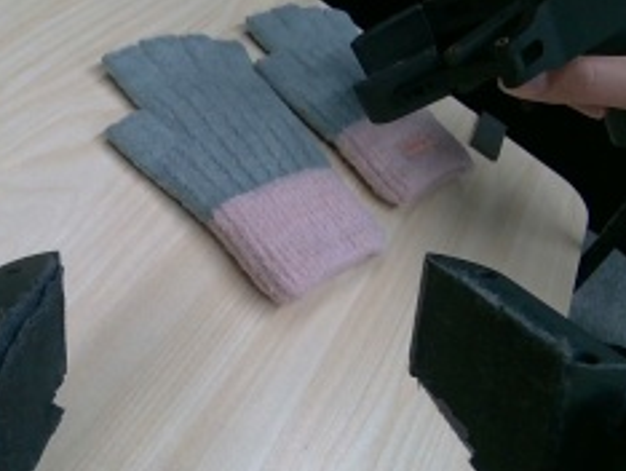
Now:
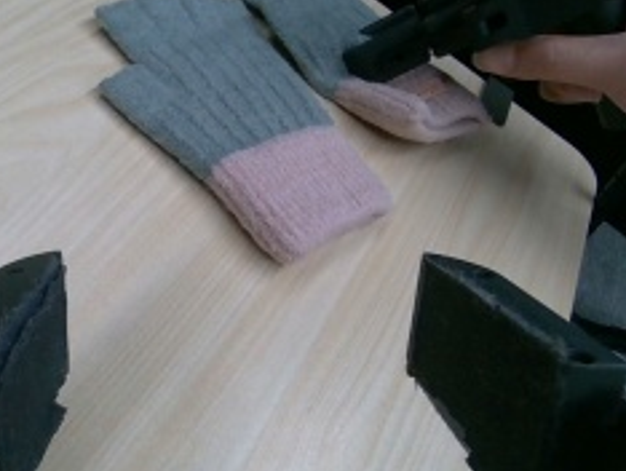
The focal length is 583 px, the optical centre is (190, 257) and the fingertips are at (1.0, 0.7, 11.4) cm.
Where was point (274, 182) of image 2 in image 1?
[273, 226]
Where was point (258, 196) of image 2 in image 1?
[256, 240]
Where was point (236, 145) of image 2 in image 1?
[236, 189]
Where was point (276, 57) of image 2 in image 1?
[276, 100]
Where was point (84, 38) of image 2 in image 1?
[91, 85]
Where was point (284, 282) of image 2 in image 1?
[282, 322]
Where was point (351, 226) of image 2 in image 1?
[347, 266]
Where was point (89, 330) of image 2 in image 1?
[96, 373]
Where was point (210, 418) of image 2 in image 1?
[210, 457]
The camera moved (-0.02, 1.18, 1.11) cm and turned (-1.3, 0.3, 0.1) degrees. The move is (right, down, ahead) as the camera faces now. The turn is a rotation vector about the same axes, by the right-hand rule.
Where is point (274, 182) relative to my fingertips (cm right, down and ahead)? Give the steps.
Match in image 1: (273, 226)
Lens distortion: small
With the camera's turn undone = (273, 226) rotated by (1.3, -0.3, -0.1) degrees = (270, 213)
Shift in y = 213 - 182 = 31 px
Pixels from centre = 213 - 257 = -44 px
Depth = (focal length × move down - pixels from centre × move ahead) / shift = (583 × 1.18 - (-44) × 1.11) / 31 = (687.94 - (-48.84)) / 31 = 736.78 / 31 = 23.8 cm
Right of the camera = (x - centre x) × depth / focal length = (274 - 190) × 23.8 / 583 = 3.4 cm
Down from the camera = (y - centre y) × depth / focal length = (182 - 257) × 23.8 / 583 = -3.1 cm
From the fingertips = (right, down, depth) - fingertips = (3.4, -3.1, 23.8) - (1.0, 0.7, 11.4) = (2.4, -3.8, 12.4) cm
Between the fingers? no
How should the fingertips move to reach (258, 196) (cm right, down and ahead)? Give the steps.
Match in image 1: (256, 240)
Lens distortion: small
With the camera's turn undone = (256, 240) rotated by (1.3, -0.3, -0.1) degrees = (253, 227)
Shift in y = 227 - 196 = 31 px
Pixels from centre = 227 - 257 = -30 px
Depth = (focal length × move down - pixels from centre × move ahead) / shift = (583 × 1.18 - (-30) × 1.11) / 31 = (687.94 - (-33.3)) / 31 = 721.24 / 31 = 23.3 cm
Right of the camera = (x - centre x) × depth / focal length = (258 - 190) × 23.3 / 583 = 2.7 cm
Down from the camera = (y - centre y) × depth / focal length = (196 - 257) × 23.3 / 583 = -2.4 cm
From the fingertips = (right, down, depth) - fingertips = (2.7, -2.4, 23.3) - (1.0, 0.7, 11.4) = (1.7, -3.1, 11.9) cm
Between the fingers? no
